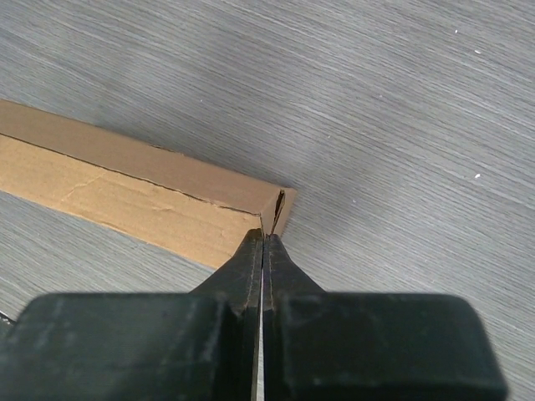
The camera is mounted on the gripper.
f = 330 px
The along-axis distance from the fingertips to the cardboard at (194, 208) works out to 0.021 m.
